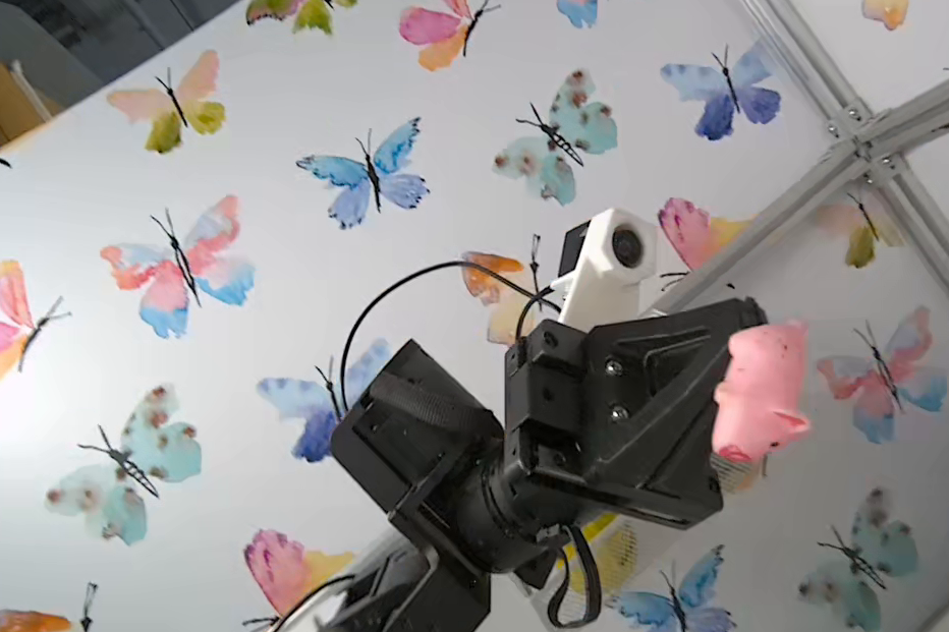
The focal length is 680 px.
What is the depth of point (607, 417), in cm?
27.1
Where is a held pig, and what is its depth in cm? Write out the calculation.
Position in the image: (763, 387)
Opposite edges: (714, 398), (799, 396)
Apparent span = √((799 - 714)² + (398 - 396)²) = 85 px
Actual span ≈ 2.7 cm
Depth = focal length · actual span / apparent span = 680 · 2.7 / 85 = 21.6 cm
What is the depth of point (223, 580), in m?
0.689
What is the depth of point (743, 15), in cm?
78.3
